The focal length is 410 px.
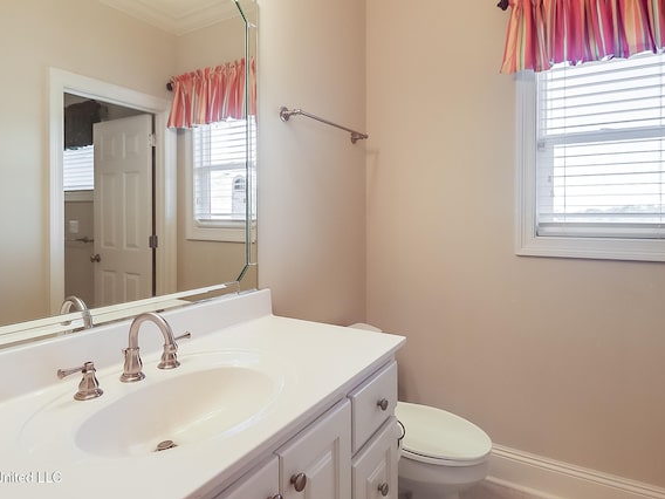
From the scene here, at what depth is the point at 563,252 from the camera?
166cm

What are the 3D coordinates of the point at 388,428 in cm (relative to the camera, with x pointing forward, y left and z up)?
(114, -16, -50)

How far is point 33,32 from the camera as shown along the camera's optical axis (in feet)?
2.85

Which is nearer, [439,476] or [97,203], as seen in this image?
[97,203]

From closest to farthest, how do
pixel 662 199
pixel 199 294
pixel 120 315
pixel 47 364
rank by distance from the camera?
pixel 47 364 < pixel 120 315 < pixel 199 294 < pixel 662 199

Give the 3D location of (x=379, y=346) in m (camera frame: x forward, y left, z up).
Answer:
(1.13, -0.13, -0.27)

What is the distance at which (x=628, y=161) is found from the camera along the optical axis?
5.17 ft

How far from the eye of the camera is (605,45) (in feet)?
4.80

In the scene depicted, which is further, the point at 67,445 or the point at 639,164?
the point at 639,164

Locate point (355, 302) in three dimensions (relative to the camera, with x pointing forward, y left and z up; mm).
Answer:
(2040, -115, -268)

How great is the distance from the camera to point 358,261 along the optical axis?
81.2 inches

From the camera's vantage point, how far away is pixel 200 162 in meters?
1.32

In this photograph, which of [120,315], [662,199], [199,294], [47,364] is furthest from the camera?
[662,199]

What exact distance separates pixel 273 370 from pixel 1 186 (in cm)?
69

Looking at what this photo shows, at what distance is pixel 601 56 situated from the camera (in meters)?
1.48

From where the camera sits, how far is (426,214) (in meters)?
1.94

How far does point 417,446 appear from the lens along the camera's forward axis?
1420mm

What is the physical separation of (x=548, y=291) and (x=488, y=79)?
0.95 metres

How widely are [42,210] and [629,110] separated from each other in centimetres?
196

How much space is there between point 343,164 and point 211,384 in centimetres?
123

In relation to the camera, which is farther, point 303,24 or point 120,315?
point 303,24

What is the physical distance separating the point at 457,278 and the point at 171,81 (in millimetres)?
1407

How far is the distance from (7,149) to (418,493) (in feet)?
5.24
